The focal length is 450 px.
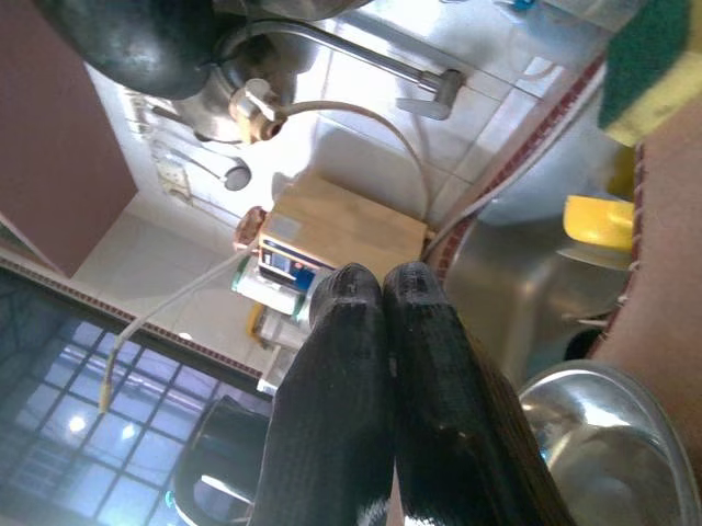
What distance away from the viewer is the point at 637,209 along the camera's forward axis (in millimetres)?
245

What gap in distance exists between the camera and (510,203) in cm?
58.4

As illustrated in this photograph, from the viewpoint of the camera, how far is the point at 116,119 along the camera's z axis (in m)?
0.954

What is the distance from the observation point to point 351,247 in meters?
0.747

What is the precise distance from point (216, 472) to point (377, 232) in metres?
0.494

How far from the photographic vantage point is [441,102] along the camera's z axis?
53.7 centimetres

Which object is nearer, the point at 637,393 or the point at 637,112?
the point at 637,393

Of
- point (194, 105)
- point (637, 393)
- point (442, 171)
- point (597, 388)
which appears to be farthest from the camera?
point (442, 171)

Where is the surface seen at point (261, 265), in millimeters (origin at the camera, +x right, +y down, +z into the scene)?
(-171, 12, 857)

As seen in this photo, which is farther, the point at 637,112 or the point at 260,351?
the point at 260,351

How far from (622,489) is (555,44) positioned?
406 millimetres

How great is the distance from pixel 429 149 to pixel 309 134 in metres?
0.216

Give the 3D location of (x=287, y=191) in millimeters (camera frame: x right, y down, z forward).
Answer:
(-109, -119, 774)

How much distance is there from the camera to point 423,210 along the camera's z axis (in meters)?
0.812

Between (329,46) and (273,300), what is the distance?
62.2cm

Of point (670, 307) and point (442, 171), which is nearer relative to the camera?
point (670, 307)

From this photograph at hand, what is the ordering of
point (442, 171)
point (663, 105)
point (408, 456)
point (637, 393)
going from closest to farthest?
point (408, 456) → point (637, 393) → point (663, 105) → point (442, 171)

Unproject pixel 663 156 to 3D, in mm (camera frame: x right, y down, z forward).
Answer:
(172, -57, 242)

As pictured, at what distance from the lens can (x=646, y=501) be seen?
0.156 meters

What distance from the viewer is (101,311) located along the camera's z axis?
52.02 inches

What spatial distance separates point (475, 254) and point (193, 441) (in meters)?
0.569

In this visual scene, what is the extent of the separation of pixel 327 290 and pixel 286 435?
0.031 m

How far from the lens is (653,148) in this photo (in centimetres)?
25.6
